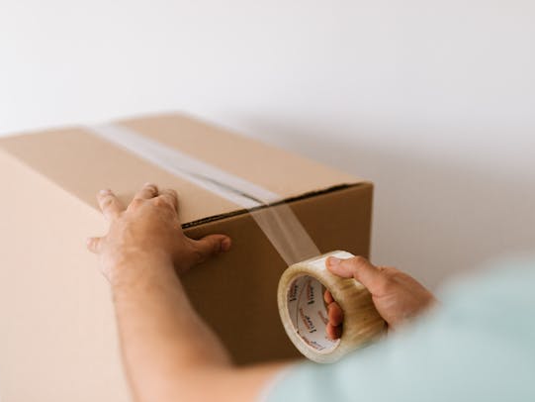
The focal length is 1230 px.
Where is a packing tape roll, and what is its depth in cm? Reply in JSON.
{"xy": [314, 310], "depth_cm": 113.0}
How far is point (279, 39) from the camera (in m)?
1.457
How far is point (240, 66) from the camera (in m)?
1.498
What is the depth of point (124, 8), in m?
1.514
